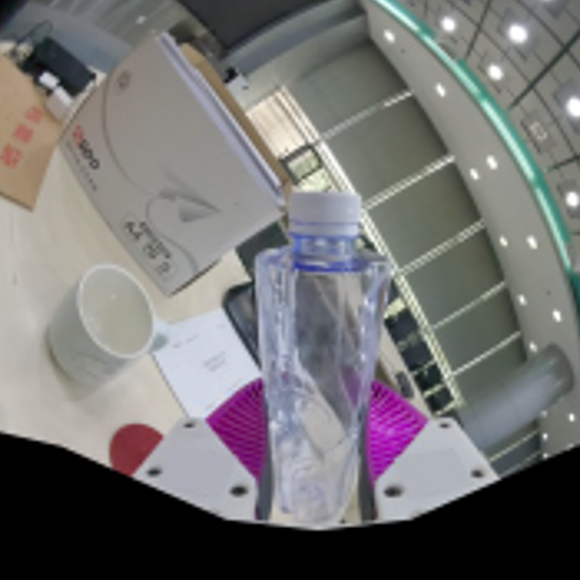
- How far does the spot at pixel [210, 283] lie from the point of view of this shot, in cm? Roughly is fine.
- 53 cm
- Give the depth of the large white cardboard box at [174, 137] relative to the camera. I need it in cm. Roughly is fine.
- 28 cm
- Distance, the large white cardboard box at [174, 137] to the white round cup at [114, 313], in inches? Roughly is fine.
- 8 in
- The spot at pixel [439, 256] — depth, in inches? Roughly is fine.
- 186 in
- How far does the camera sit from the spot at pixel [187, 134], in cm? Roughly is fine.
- 28 cm
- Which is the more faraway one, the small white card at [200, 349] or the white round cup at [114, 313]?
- the small white card
